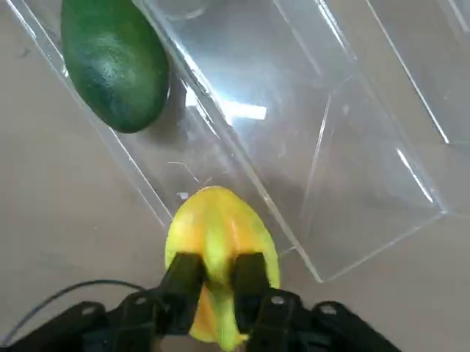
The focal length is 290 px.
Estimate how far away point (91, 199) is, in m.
0.249
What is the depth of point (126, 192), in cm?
24.7
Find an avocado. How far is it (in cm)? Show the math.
Position in the image: (116, 62)
Edge pixels: (66, 66), (168, 66)
Size in the image = 168 - 66 = 102 px
Real size ≈ 5.6 cm
Distance = focal length * real size / size in the image = 290 * 5.6 / 102 = 15.9 cm
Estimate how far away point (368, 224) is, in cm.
24.7
